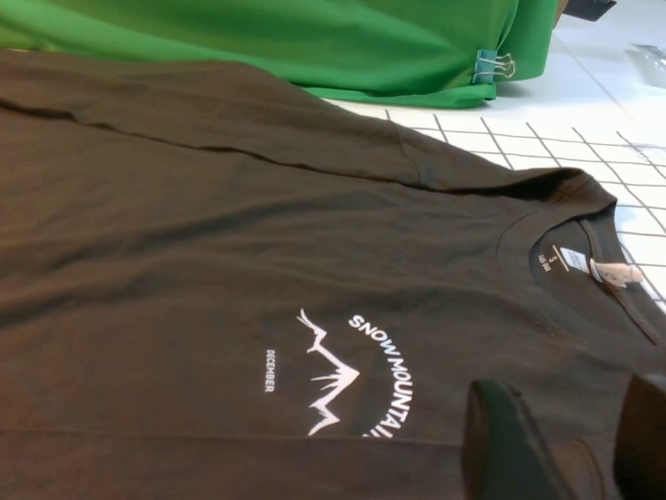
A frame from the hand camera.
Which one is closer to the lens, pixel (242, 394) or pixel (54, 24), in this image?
pixel (242, 394)
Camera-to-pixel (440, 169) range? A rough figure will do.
47 centimeters
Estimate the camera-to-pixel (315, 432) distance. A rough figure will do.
27 centimeters
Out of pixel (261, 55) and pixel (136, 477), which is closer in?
pixel (136, 477)
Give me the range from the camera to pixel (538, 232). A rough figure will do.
42 centimeters
